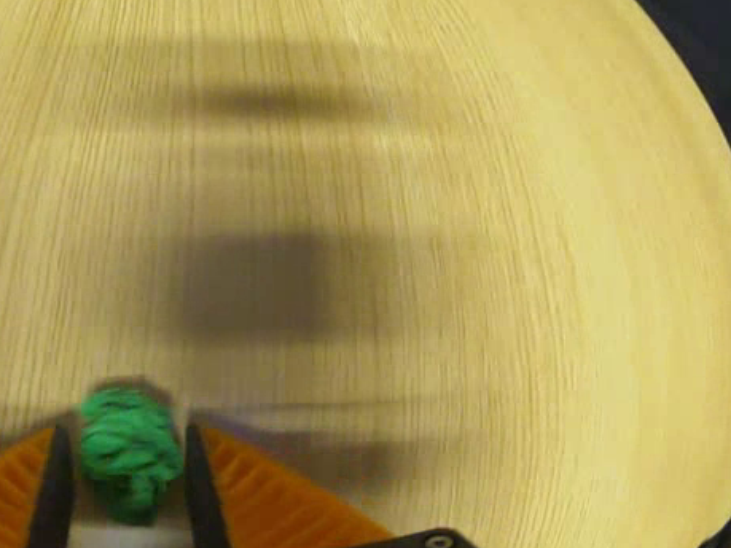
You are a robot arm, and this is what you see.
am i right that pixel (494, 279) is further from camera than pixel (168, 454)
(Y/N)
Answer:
Y
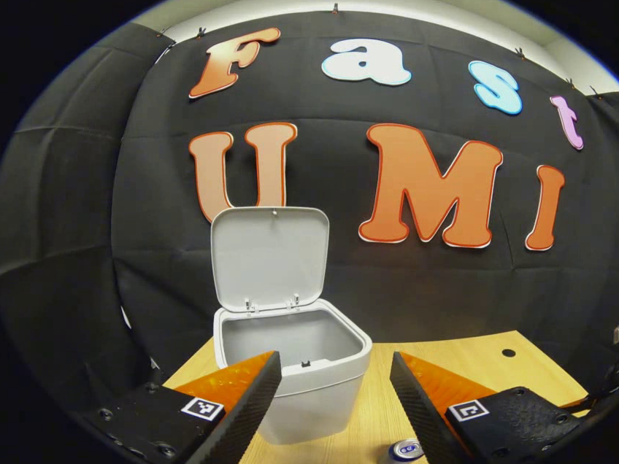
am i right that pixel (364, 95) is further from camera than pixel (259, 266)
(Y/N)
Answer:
Y
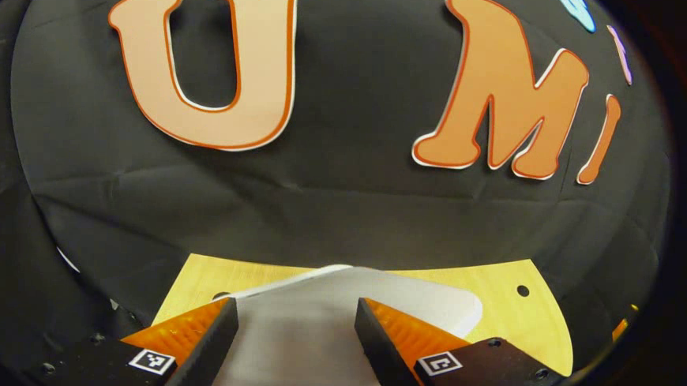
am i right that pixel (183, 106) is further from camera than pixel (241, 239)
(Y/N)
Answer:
N
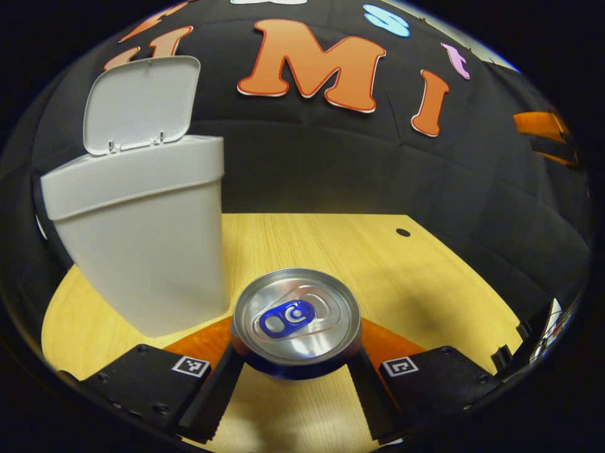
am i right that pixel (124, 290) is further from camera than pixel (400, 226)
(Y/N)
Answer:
N
